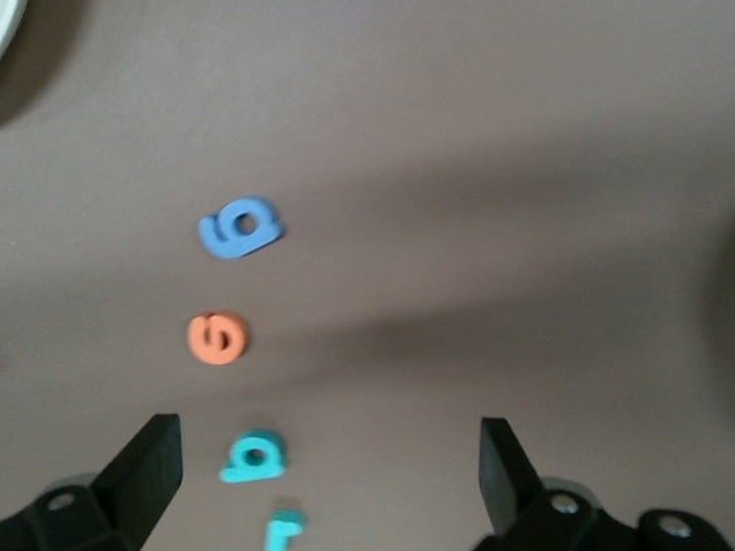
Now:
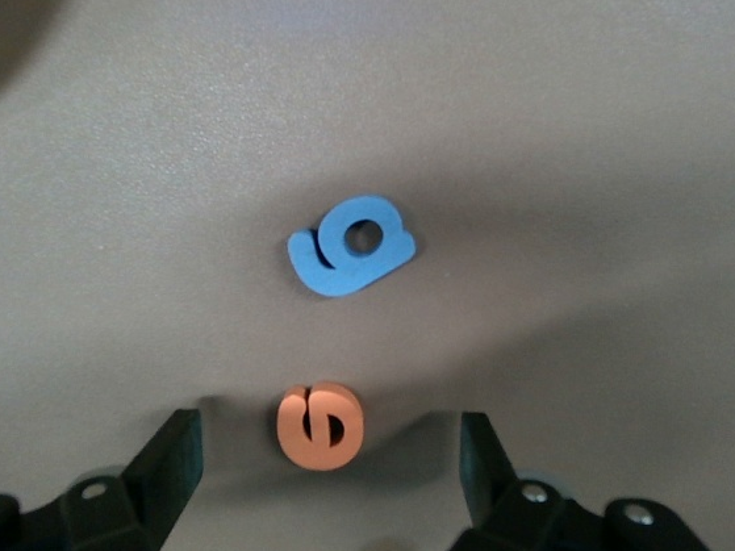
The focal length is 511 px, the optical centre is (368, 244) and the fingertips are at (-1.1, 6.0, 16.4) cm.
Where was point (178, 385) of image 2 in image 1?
[130, 305]
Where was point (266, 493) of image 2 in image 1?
[179, 376]
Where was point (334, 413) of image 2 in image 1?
[225, 330]
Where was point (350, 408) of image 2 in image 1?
[235, 328]
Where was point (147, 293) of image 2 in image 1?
[112, 246]
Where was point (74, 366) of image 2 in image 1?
[65, 286]
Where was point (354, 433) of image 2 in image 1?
[237, 343]
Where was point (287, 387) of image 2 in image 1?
[198, 311]
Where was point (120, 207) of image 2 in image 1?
[97, 190]
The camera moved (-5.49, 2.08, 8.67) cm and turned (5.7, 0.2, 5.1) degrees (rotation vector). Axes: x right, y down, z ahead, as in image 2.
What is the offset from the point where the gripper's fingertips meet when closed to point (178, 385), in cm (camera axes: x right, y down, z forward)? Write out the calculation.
Same point in image 1: (130, 305)
Lens distortion: small
Corrected for the turn = (130, 305) rotated by (-5.7, -0.2, -5.1) degrees = (132, 379)
Disparity in x = 132 − 178 = -46 px
Pixels from centre = 132 − 368 = -236 px
Depth = (focal length × move right − pixels from centre × move ahead) / disparity = (511 × (-5.49) − (-236) × 8.67) / (-46) = (-2805.39 − (-2046.12)) / (-46) = -759.27 / (-46) = 16.5 cm
Right of the camera = (x − centre x) × depth / focal length = (178 − 368) × 16.5 / 511 = -6.1 cm
Down from the camera = (y − centre y) × depth / focal length = (385 − 244) × 16.5 / 511 = 4.6 cm
Offset = (right, down, depth) − fingertips = (-6.1, 4.6, 16.5) − (-1.1, 6.0, 16.4) = (-5.0, -1.4, 0.1) cm
Between the fingers? no
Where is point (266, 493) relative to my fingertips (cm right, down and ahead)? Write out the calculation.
Same point in image 1: (179, 376)
Lens distortion: small
Corrected for the turn = (179, 376) rotated by (-5.7, -0.2, -5.1) degrees = (186, 449)
Disparity in x = 186 − 266 = -80 px
Pixels from centre = 186 − 368 = -182 px
Depth = (focal length × move right − pixels from centre × move ahead) / disparity = (511 × (-5.49) − (-182) × 8.67) / (-80) = (-2805.39 − (-1577.94)) / (-80) = -1227.45 / (-80) = 15.3 cm
Right of the camera = (x − centre x) × depth / focal length = (266 − 368) × 15.3 / 511 = -3.1 cm
Down from the camera = (y − centre y) × depth / focal length = (493 − 244) × 15.3 / 511 = 7.5 cm
Offset = (right, down, depth) − fingertips = (-3.1, 7.5, 15.3) − (-1.1, 6.0, 16.4) = (-2.0, 1.5, -1.1) cm
Between the fingers? maybe
